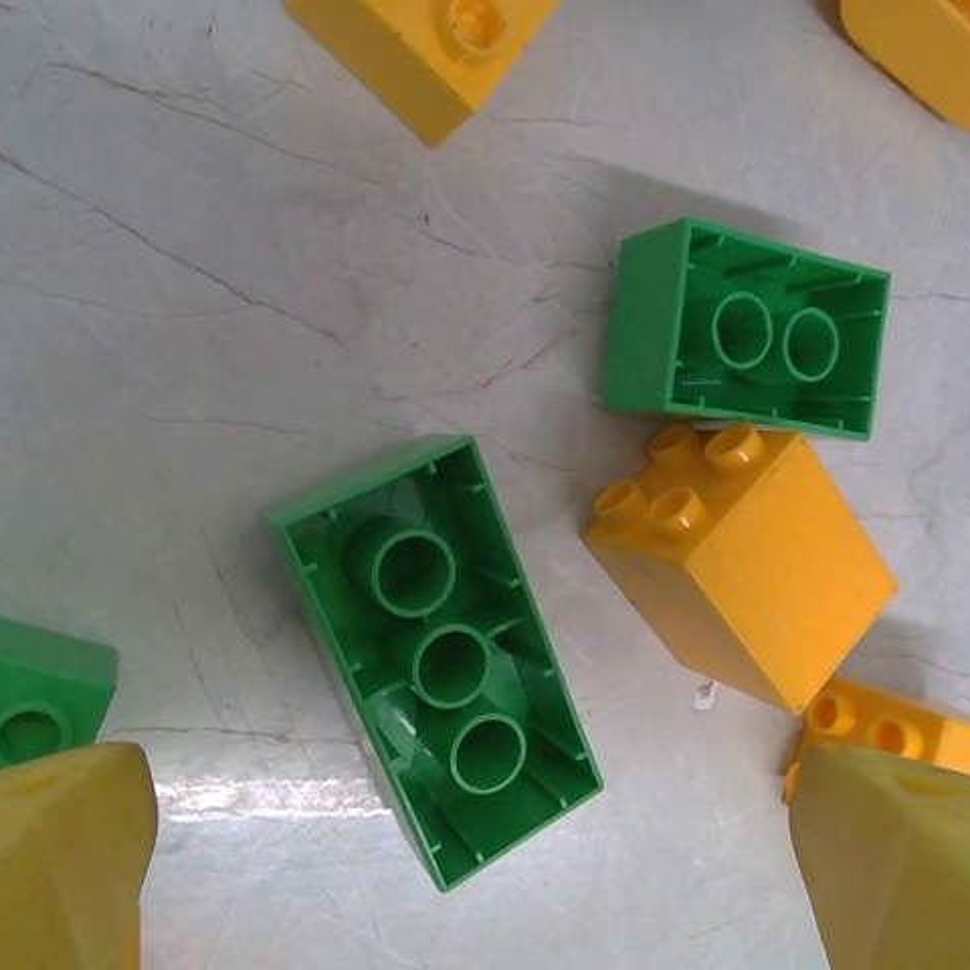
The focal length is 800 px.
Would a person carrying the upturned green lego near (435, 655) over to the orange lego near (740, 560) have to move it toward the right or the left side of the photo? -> right
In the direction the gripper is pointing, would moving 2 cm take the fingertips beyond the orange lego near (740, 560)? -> no
